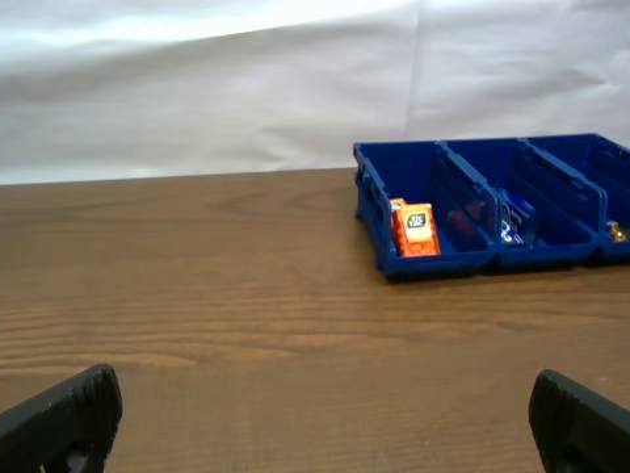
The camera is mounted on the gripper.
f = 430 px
(1) What is the fingertip distance to the blue tray near (589,183)? In cm, please. Leave out the unit.
Solution: 39.4
